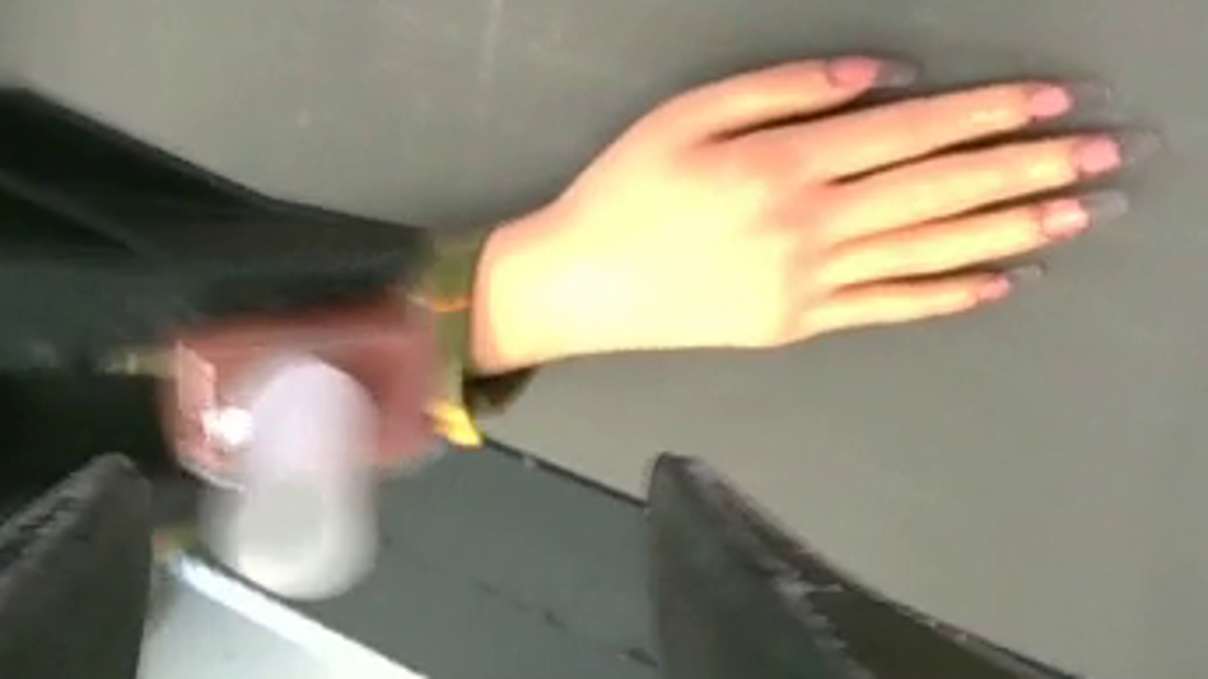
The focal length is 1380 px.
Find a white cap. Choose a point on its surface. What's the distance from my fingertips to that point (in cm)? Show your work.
Where the fingertips would meet: pixel (399, 481), depth ≈ 14.9 cm
White cap: pixel (288, 526), depth ≈ 16.1 cm
Ahead = object depth − fingertip depth = 16.1 − 14.9 = 1.2 cm
Right of the fingertips ≈ -1.3 cm
Down from the fingertips ≈ 0.7 cm
Total distance = √(ahead² + right² + down²) = √(1.2² + (-1.3)² + 0.7²) = 1.9 cm
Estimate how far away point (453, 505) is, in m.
0.56
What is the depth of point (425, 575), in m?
0.57
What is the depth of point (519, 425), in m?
0.53
